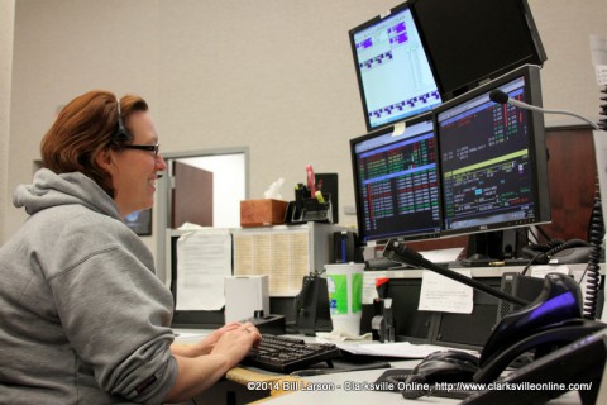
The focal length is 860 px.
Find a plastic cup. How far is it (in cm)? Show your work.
Pixel: (345, 296)
Edge pixels: (344, 263), (347, 333)
Span in the image = sqrt((347 - 344)**2 + (333 - 263)**2) = 70 px
Physical span ~ 17.7 cm
Distance from the camera = focal length * physical span / span in the image = 860 * 17.7 / 70 = 217.5 cm
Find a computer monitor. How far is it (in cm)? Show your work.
Pixel: (492, 157)
Edge pixels: (482, 253), (507, 74)
Span in the image = sqrt((507 - 482)**2 + (253 - 74)**2) = 181 px
Physical span ~ 41.2 cm
Distance from the camera = focal length * physical span / span in the image = 860 * 41.2 / 181 = 195.8 cm
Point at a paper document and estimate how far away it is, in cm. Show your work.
Pixel: (392, 349)
Edge pixels: (339, 348), (444, 349)
Span in the image = sqrt((444 - 339)**2 + (349 - 348)**2) = 105 px
Physical span ~ 22.1 cm
Distance from the camera = focal length * physical span / span in the image = 860 * 22.1 / 105 = 181.0 cm
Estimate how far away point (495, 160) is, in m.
1.955
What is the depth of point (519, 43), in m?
2.082
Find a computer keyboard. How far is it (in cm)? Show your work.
Pixel: (288, 353)
Edge pixels: (245, 356), (339, 352)
Span in the image = sqrt((339 - 245)**2 + (356 - 352)**2) = 94 px
Physical span ~ 19.4 cm
Distance from the camera = focal length * physical span / span in the image = 860 * 19.4 / 94 = 177.5 cm
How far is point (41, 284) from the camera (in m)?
1.586
